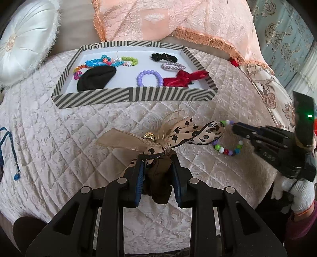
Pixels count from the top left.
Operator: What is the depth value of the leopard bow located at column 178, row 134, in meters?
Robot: Around 0.118 meters.
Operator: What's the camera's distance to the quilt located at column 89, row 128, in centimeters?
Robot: Around 17.3 centimeters.
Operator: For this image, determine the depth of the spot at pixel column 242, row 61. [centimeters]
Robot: Around 47.3 centimeters.
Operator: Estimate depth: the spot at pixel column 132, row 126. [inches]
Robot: Around 7.5 inches.
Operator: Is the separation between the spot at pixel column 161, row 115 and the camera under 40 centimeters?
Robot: Yes.
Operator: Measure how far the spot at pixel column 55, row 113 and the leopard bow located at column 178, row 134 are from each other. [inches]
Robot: Around 9.0 inches.
